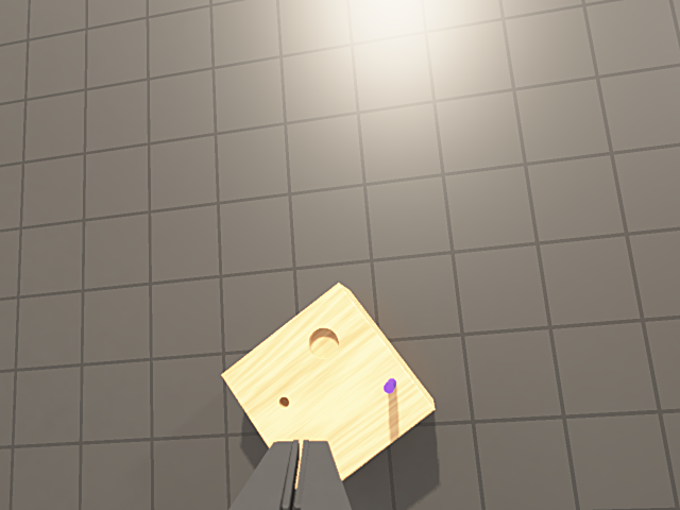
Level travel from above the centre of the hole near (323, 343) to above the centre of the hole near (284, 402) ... 3 cm
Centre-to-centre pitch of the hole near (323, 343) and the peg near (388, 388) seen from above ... 4 cm
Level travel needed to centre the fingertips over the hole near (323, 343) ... 3 cm
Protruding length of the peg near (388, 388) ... 2 cm
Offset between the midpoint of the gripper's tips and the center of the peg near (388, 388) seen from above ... 2 cm
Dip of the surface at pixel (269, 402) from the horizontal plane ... 0 deg
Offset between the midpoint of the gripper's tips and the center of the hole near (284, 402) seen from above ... 3 cm
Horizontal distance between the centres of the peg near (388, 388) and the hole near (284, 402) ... 5 cm
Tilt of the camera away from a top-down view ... 13 deg
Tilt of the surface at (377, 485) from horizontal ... 0 deg
